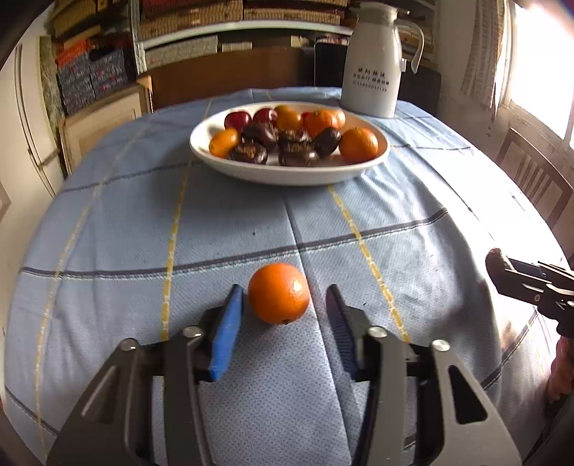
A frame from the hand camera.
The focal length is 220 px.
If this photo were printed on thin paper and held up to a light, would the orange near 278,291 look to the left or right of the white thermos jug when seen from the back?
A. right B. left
A
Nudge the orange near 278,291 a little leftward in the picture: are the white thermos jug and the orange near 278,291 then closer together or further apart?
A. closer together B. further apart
B
